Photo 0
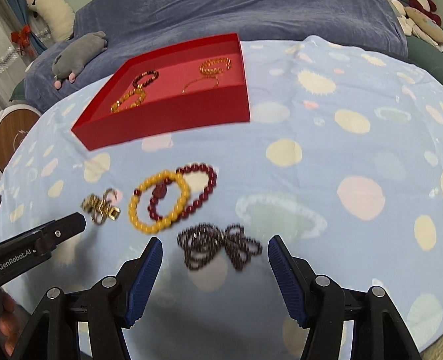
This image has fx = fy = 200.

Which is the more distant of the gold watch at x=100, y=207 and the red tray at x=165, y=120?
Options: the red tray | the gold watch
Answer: the red tray
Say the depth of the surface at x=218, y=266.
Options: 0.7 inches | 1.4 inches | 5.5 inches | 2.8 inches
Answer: 5.5 inches
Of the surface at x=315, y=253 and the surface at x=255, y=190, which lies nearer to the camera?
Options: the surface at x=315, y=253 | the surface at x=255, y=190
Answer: the surface at x=315, y=253
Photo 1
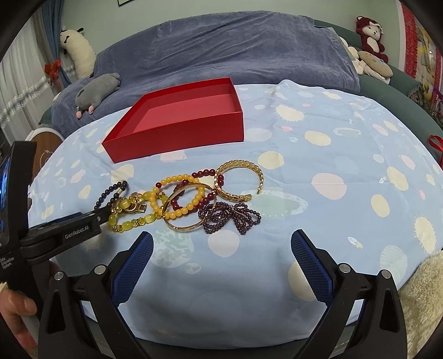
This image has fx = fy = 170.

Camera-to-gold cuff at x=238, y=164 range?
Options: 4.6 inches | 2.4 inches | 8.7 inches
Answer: 8.7 inches
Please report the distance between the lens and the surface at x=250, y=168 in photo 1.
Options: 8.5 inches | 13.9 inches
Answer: 8.5 inches
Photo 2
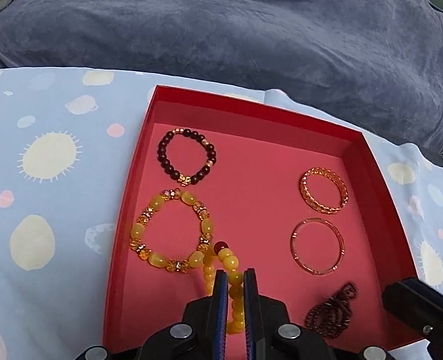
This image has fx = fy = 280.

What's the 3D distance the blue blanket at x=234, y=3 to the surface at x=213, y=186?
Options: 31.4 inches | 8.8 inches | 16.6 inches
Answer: 31.4 inches
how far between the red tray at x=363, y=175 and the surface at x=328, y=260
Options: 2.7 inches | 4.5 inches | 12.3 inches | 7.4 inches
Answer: 4.5 inches
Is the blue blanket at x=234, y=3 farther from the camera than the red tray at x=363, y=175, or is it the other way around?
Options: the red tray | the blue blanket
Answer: the blue blanket
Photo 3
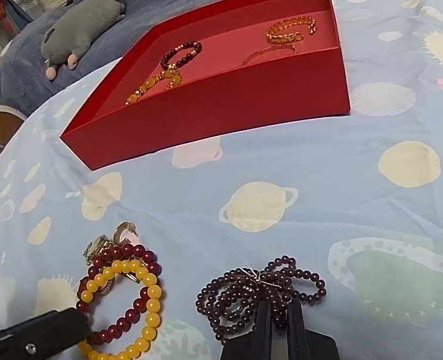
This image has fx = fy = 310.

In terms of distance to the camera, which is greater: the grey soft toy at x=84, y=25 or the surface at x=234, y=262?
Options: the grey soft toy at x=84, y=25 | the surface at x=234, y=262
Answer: the grey soft toy at x=84, y=25
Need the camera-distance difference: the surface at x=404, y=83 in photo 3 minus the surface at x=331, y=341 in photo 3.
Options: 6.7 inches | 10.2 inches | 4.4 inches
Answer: 4.4 inches
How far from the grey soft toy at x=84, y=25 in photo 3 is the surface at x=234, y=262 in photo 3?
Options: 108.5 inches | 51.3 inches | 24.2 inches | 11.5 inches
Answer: 51.3 inches
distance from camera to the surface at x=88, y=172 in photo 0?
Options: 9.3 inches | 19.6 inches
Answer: 9.3 inches
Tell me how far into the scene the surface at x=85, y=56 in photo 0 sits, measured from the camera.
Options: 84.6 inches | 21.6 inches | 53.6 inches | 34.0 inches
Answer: 34.0 inches
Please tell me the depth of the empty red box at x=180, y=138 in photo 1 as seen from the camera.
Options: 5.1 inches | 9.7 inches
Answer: 9.7 inches
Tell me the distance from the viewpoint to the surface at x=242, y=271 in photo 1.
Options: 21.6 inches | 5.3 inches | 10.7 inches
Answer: 5.3 inches
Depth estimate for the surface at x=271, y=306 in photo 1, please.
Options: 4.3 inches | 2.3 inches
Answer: 4.3 inches
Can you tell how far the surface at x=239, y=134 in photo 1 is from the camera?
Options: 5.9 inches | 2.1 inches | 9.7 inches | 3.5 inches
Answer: 9.7 inches
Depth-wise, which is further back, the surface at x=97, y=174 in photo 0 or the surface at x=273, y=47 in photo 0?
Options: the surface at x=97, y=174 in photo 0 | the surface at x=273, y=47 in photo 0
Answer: the surface at x=273, y=47 in photo 0
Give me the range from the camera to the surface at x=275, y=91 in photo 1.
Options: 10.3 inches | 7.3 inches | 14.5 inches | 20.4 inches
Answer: 14.5 inches
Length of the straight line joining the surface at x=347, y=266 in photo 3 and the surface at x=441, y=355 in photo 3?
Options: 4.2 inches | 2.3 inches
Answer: 2.3 inches
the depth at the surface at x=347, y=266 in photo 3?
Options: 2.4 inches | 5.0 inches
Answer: 5.0 inches
